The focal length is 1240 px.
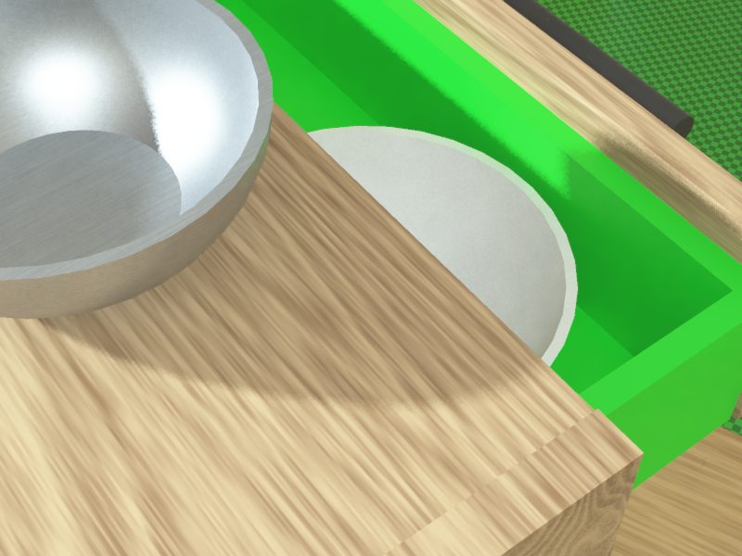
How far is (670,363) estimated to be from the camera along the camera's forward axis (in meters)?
0.288

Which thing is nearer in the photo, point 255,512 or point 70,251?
point 255,512

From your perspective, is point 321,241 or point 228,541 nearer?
point 228,541

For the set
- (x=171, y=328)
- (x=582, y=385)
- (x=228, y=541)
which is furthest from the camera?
(x=582, y=385)

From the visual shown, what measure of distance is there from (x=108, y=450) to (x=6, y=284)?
0.039 meters

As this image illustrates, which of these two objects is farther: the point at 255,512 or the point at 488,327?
the point at 488,327

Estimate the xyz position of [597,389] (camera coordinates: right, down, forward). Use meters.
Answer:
(0.052, 0.026, 0.283)

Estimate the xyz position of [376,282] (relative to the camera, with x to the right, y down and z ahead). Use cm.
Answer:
(0.1, 0.1, 26.9)

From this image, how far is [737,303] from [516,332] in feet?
0.211

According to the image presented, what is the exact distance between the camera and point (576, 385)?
34.6 cm

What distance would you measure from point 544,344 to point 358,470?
9.6cm

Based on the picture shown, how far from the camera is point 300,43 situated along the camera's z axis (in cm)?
43.5

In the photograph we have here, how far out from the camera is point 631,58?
1.973 metres

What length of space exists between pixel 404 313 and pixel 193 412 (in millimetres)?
50

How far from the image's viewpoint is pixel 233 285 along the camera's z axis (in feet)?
0.880

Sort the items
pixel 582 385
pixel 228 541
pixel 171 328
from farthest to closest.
pixel 582 385
pixel 171 328
pixel 228 541

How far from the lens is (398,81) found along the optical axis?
0.390 metres

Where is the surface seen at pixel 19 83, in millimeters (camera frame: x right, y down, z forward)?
(-83, -46, 291)

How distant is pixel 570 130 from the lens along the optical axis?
0.339 m

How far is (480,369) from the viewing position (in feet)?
0.834

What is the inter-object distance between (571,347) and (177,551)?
0.528ft

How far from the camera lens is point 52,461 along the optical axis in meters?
0.239

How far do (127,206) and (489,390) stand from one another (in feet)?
0.302
